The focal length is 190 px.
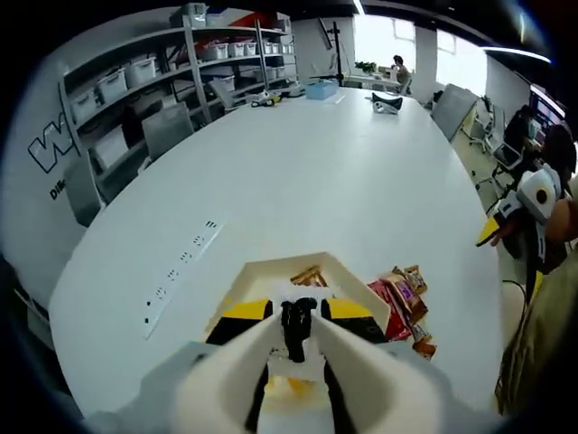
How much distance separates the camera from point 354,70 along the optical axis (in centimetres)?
251.0

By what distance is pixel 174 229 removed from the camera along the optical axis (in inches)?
13.90

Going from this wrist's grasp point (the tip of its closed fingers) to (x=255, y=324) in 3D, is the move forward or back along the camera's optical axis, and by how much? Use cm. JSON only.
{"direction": "back", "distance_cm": 4.5}

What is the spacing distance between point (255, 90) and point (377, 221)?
3285 millimetres

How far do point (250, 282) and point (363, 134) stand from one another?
0.581 meters

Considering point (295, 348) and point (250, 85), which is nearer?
point (295, 348)

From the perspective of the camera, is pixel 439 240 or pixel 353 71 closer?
pixel 439 240

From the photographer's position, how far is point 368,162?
45.1 cm

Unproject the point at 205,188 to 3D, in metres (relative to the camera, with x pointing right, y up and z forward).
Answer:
(-0.222, 0.072, 0.443)

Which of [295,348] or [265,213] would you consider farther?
[265,213]

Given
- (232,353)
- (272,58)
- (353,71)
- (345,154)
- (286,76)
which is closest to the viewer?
(232,353)

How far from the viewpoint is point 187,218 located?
373 mm

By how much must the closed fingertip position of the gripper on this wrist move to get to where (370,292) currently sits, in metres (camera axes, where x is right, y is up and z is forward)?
(0.094, -0.039, 0.077)

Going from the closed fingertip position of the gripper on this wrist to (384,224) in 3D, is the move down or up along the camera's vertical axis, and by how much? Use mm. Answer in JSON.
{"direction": "up", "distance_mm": 37}

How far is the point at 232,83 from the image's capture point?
86.31 inches

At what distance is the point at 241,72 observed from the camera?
254.0 centimetres

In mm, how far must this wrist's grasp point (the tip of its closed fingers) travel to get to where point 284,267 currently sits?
129

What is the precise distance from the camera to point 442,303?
7.62 inches

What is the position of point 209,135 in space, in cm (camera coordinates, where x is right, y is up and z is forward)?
(-37.5, 36.7, 74.4)

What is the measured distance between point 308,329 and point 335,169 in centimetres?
38.7

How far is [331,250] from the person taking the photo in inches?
11.27

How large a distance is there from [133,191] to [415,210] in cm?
86.1

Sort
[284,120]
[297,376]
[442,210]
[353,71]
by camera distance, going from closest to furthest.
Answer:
[297,376]
[442,210]
[284,120]
[353,71]

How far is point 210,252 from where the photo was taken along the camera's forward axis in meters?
0.304

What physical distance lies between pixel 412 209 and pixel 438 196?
4.01 inches

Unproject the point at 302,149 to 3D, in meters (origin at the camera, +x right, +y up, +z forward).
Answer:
(0.027, 0.192, 0.523)

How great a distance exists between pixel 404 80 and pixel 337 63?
1717mm
